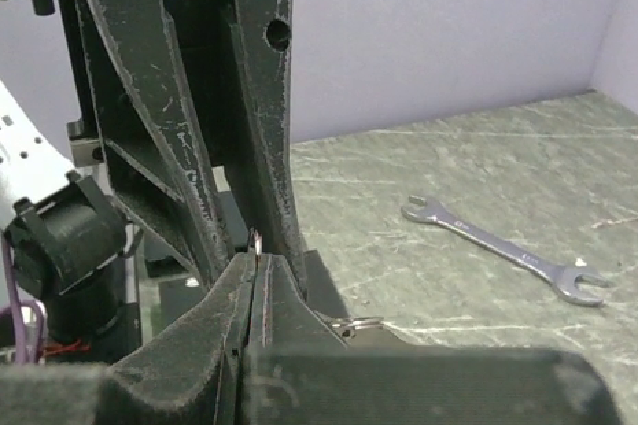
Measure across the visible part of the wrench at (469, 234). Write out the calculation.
Actual size ≈ 19.3 cm
Edges: (405, 205), (576, 284)
Apparent size = √((576 − 405)² + (284 − 205)²) = 188 px
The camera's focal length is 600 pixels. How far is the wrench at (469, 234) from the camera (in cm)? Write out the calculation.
Depth = focal length × actual size ÷ apparent size = 600 × 19.3 ÷ 188 = 61.6 cm
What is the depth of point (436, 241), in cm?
63.1
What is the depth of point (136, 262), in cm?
62.6
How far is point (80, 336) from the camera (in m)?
0.52
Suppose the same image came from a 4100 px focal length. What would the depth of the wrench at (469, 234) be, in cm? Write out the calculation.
Depth = focal length × actual size ÷ apparent size = 4100 × 19.3 ÷ 188 = 420.9 cm
